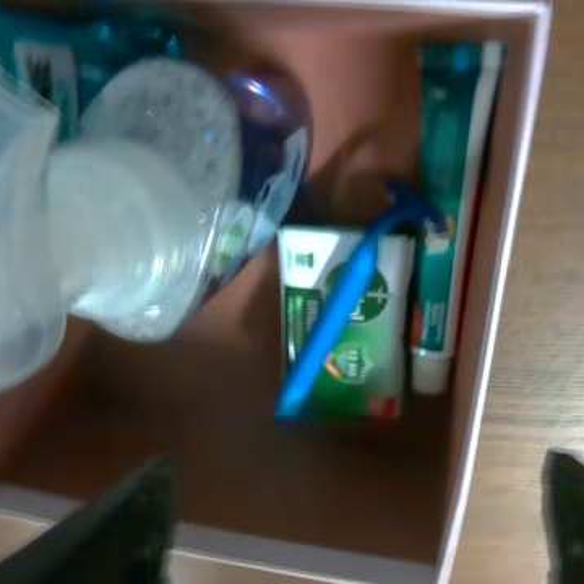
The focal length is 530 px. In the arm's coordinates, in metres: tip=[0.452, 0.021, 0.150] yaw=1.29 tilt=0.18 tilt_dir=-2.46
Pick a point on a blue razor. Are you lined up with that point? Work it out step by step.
Blue razor: pixel (354, 279)
Where the gripper would land: (394, 274)
Offset right in the image ≈ -0.016 m
Offset up in the image ≈ -0.002 m
Image right, in the arm's axes = (cos(yaw), sin(yaw)) = (cos(1.29), sin(1.29)) = (0.277, 0.961)
Image up, in the arm's axes = (-sin(yaw), cos(yaw)) = (-0.961, 0.277)
Move = offset right × image right + offset up × image up = -0.016 × (0.277, 0.961) + (-0.002) × (-0.961, 0.277) = (-0.003, -0.016) m
New position = tip + move = (0.452, 0.021) + (-0.003, -0.016) = (0.449, 0.005) m
Length of the move = √((-0.003)² + (-0.016)²) = 0.016 m
Lined up (within 0.02 m)? 0.016 < 0.02, so yes
